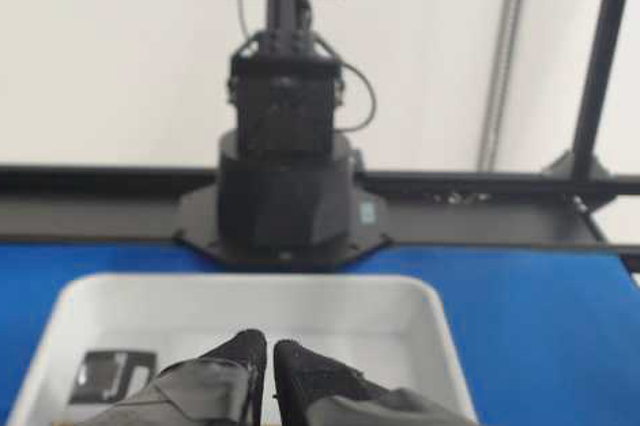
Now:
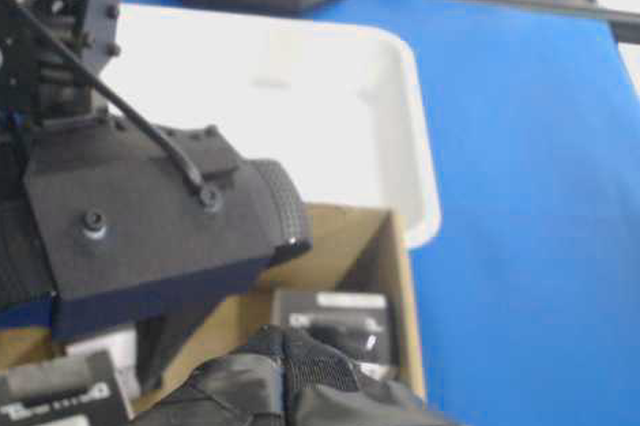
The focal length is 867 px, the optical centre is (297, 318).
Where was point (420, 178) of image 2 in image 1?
[455, 398]
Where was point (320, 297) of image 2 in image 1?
out of view
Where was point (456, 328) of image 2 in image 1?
out of view
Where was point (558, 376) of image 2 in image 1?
out of view
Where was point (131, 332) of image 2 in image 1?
out of view
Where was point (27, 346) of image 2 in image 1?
out of view
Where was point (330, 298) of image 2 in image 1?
out of view
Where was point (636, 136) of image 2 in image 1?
out of view
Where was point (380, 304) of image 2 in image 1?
out of view
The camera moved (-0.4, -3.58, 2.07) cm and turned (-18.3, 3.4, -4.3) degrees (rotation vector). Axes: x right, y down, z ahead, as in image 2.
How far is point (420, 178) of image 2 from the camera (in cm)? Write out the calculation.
Match in image 1: (455, 398)
Lens distortion: small
Without the rotation = (455, 398) rotated by (18.3, -3.4, 4.3) degrees = (409, 128)
Disparity in y = 128 - 178 = -50 px
Pixels from centre = 128 - 318 = -190 px
Depth = (focal length * move down - pixels from centre * move ahead) / disparity = (867 * (-3.58) - (-190) * 2.07) / (-50) = (-3103.86 - (-393.3)) / (-50) = -2710.56 / (-50) = 54.2 cm
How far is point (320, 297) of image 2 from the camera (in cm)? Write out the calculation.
Match in image 1: out of view, so can't triangulate
Depth ~ 44.3 cm
